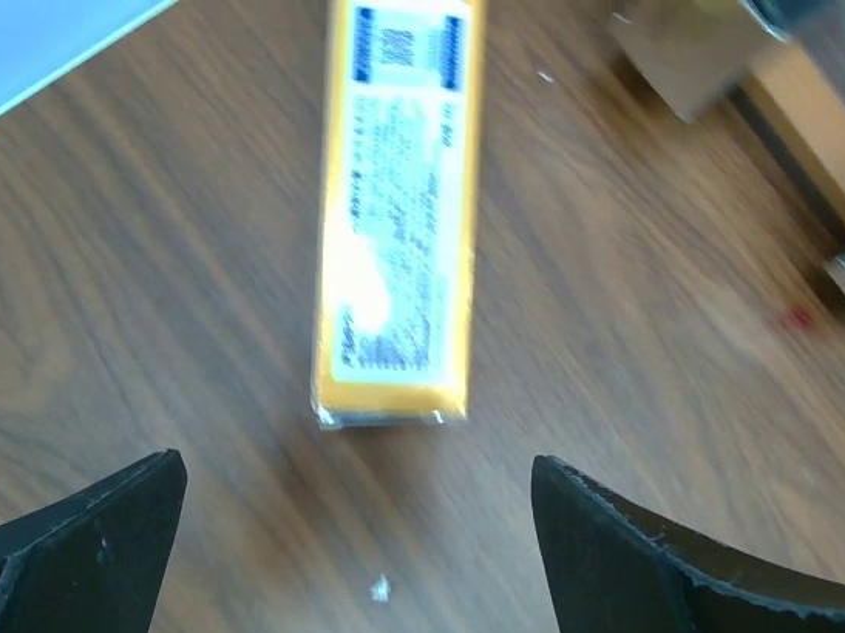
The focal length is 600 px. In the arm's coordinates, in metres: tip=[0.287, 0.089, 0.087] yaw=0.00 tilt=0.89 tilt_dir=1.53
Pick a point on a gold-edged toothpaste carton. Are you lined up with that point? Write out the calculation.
Gold-edged toothpaste carton: at (403, 68)
Where the gripper would land if it went straight down: (351, 452)
Gap right in the picture ~ 0.015 m
Gap up in the picture ~ 0.120 m
Picture right, in the arm's axes = (cos(yaw), sin(yaw)) = (cos(0.00), sin(0.00)) = (1.000, 0.000)
Picture up, in the arm's axes = (-sin(yaw), cos(yaw)) = (0.000, 1.000)
Move = gap right * picture right + gap up * picture up = 0.015 * (1.000, 0.000) + 0.120 * (0.000, 1.000) = (0.015, 0.120) m
Target = tip + move = (0.287, 0.089) + (0.015, 0.120) = (0.302, 0.209) m
Distance to move = sqrt(0.015**2 + 0.120**2) = 0.121 m
Lined up (within 0.02 m)? 0.121 >= 0.02, so no
